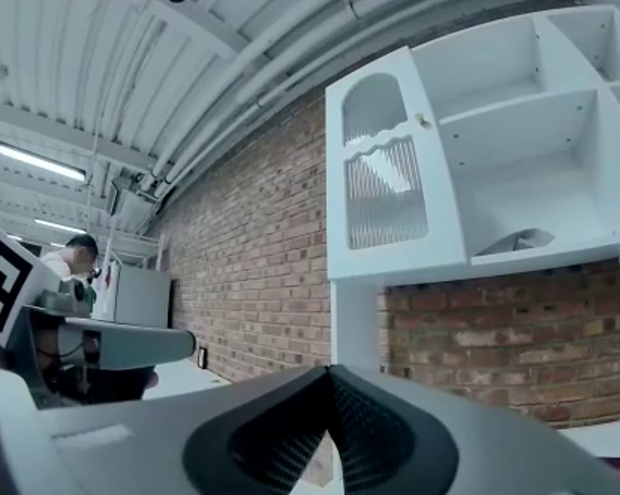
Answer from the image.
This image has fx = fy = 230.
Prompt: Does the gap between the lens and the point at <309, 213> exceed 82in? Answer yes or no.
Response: no

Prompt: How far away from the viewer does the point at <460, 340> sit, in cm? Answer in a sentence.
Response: The depth of the point at <460, 340> is 53.8cm.

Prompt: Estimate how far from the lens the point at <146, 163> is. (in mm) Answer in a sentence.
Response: Along the camera's viewing axis, the point at <146, 163> is 2274mm out.

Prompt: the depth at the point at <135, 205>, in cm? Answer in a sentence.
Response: The point at <135, 205> sits 291.3cm from the camera.

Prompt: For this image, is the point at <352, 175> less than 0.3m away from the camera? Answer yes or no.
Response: no

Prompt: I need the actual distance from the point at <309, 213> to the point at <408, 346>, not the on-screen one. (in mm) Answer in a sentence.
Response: The estimated distance from the point at <408, 346> to the point at <309, 213> is 698mm.

